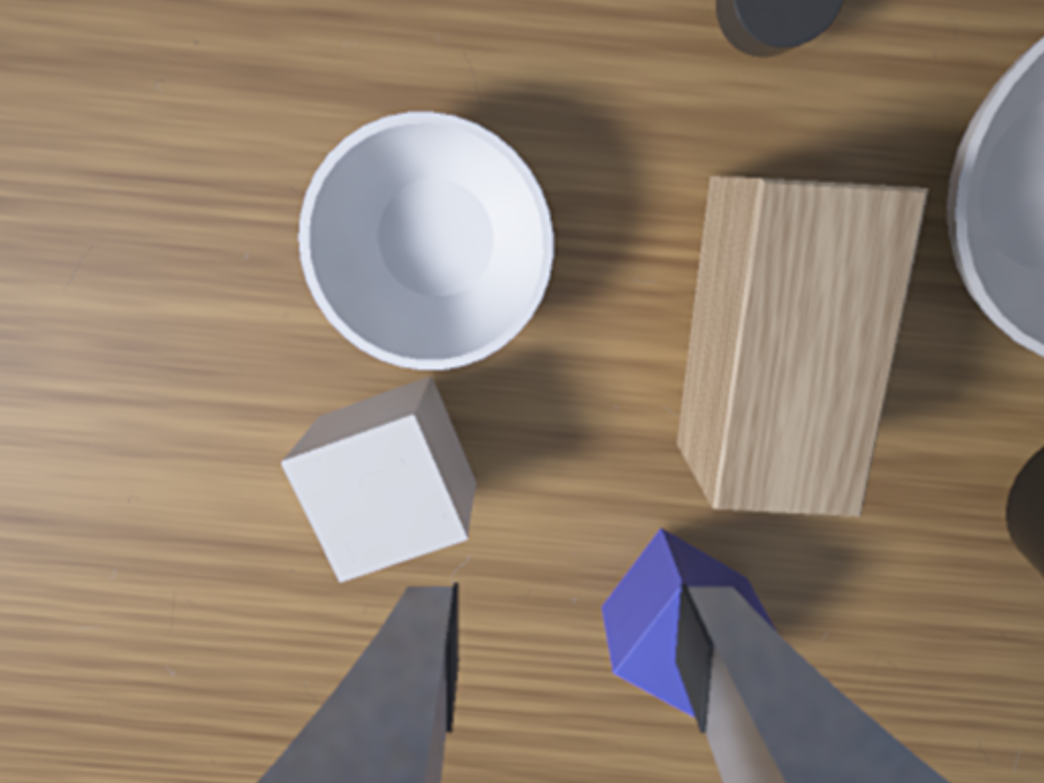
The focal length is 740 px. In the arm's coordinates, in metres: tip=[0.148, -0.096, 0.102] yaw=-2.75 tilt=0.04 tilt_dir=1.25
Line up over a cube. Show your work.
Cube: pixel (384, 479)
Spot straight below the gripper: (542, 353)
Gap right in the image ≈ -0.052 m
Gap up in the image ≈ -0.032 m
Image right, in the arm's axes = (cos(yaw), sin(yaw)) = (cos(-2.75), sin(-2.75)) = (-0.924, -0.382)
Image up, in the arm's axes = (-sin(yaw), cos(yaw)) = (0.382, -0.924)
Move = gap right * image right + gap up * image up = -0.052 * (-0.924, -0.382) + (-0.032) * (0.382, -0.924) = (0.036, 0.049) m
Target = tip + move = (0.148, -0.096) + (0.036, 0.049) = (0.184, -0.047) m
Length of the move = sqrt(0.036^2 + 0.049^2) = 0.061 m
Lined up to begin with (within 0.02 m)? 0.061 >= 0.02, so no
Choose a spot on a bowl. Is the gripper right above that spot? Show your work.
Bowl: pixel (426, 240)
Spot straight below the gripper: (542, 353)
Gap right in the image ≈ -0.042 m
Gap up in the image ≈ 0.041 m
Image right, in the arm's axes = (cos(yaw), sin(yaw)) = (cos(-2.75), sin(-2.75)) = (-0.924, -0.382)
Image up, in the arm's axes = (-sin(yaw), cos(yaw)) = (0.382, -0.924)
Move = gap right * image right + gap up * image up = -0.042 * (-0.924, -0.382) + 0.041 * (0.382, -0.924) = (0.054, -0.022) m
Target = tip + move = (0.148, -0.096) + (0.054, -0.022) = (0.202, -0.118) m
Length of the move = sqrt(0.054^2 + (-0.022)^2) = 0.058 m
Lined up (within 0.02 m)? 0.058 >= 0.02, so no
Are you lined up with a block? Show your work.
Block: pixel (795, 339)
Spot straight below the gripper: (542, 353)
Gap right in the image ≈ 0.072 m
Gap up in the image ≈ 0.019 m
Image right, in the arm's axes = (cos(yaw), sin(yaw)) = (cos(-2.75), sin(-2.75)) = (-0.924, -0.382)
Image up, in the arm's axes = (-sin(yaw), cos(yaw)) = (0.382, -0.924)
Move = gap right * image right + gap up * image up = 0.072 * (-0.924, -0.382) + 0.019 * (0.382, -0.924) = (-0.059, -0.045) m
Target = tip + move = (0.148, -0.096) + (-0.059, -0.045) = (0.089, -0.141) m
Length of the move = sqrt((-0.059)^2 + (-0.045)^2) = 0.074 m
Lined up (within 0.02 m)? 0.074 >= 0.02, so no
